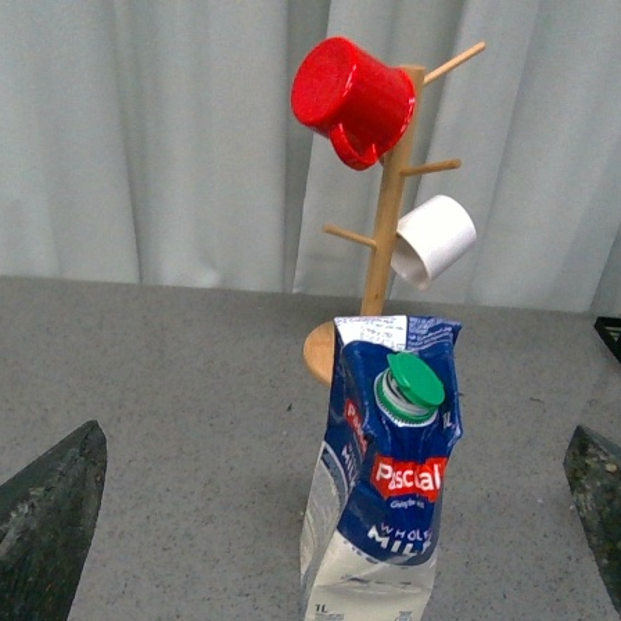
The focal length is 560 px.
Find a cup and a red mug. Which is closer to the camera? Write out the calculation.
Cup: pixel (435, 234), depth: about 51.2 cm
Red mug: pixel (355, 100), depth: about 39.3 cm
Comparison: 39.3 < 51.2
Answer: red mug
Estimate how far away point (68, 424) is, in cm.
49.5
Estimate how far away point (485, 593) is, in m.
0.38
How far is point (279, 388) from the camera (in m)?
0.55
